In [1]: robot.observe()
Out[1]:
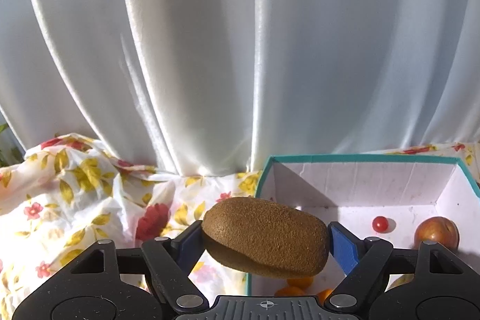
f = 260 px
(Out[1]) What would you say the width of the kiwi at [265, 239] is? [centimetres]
3.9
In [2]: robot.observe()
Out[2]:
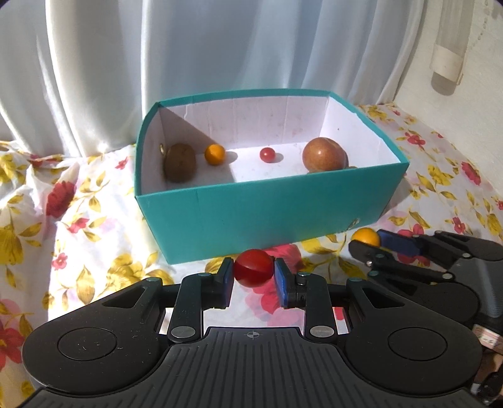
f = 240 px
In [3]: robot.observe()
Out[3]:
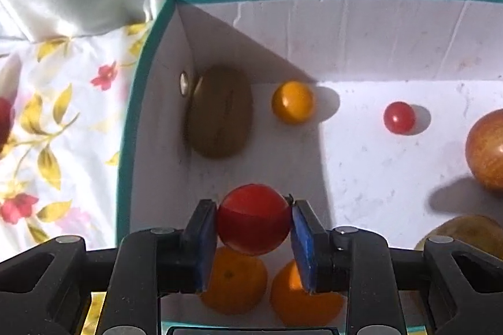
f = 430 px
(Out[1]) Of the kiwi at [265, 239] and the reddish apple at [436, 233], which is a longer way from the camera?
reddish apple
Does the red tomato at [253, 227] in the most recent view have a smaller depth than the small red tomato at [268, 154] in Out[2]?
yes
